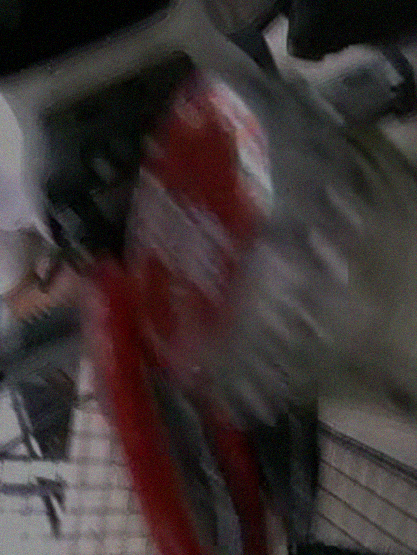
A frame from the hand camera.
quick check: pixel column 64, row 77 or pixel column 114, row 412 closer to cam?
pixel column 114, row 412
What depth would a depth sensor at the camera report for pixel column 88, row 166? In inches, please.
6.3
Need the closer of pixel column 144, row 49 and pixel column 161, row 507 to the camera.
pixel column 161, row 507
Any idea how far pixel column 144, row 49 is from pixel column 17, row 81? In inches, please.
1.0
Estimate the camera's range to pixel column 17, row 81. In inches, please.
5.9
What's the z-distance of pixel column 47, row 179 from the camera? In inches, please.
6.4
